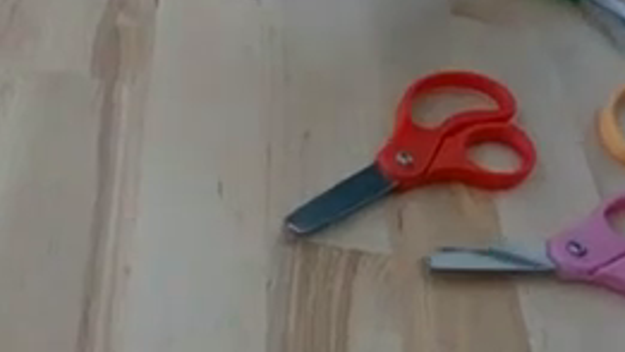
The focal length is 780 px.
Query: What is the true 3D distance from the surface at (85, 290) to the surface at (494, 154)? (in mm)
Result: That's roughly 170 millimeters.
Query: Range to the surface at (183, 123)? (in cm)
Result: Around 28.2 centimeters.
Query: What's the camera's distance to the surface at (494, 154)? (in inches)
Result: 12.5 inches from the camera.
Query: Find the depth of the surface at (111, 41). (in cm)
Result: 30.1 centimeters or so.
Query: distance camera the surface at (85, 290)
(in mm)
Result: That's 223 millimeters.
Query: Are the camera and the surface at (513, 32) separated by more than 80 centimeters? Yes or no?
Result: no
